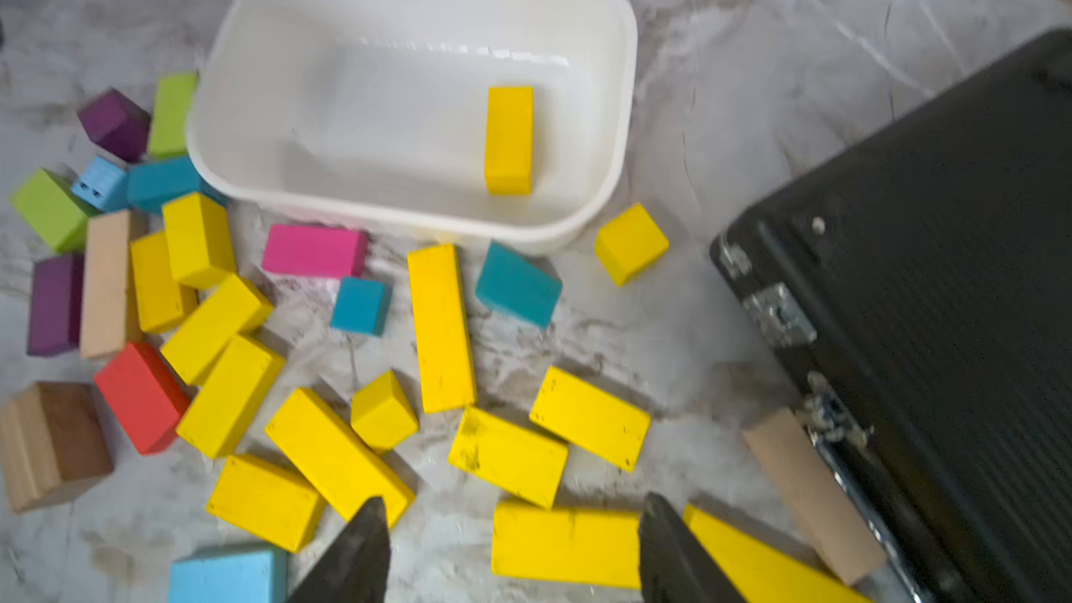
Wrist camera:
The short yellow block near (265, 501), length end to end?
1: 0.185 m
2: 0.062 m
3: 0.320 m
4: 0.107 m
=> 2: 0.062 m
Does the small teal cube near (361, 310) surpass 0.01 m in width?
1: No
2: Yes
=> 2: Yes
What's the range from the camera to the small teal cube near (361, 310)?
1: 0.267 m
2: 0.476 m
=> 1: 0.267 m
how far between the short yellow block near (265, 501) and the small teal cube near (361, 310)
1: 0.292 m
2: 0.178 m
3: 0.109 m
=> 3: 0.109 m
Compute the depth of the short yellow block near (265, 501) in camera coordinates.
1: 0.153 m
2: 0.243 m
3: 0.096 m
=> 2: 0.243 m
